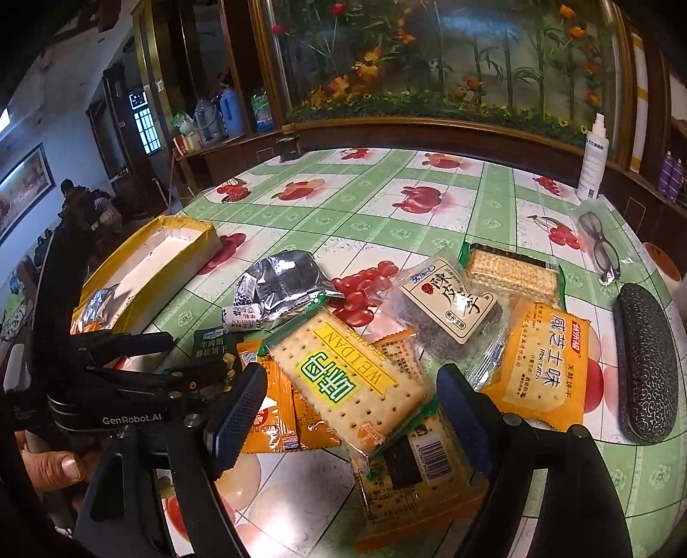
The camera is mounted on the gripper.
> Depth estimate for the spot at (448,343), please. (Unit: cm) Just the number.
16.0
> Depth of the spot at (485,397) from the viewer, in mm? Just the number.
82
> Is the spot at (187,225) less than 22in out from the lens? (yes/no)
Yes
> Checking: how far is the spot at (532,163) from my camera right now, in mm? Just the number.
823
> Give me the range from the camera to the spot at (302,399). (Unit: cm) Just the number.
15.6
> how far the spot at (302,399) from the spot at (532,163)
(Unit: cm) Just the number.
121.8
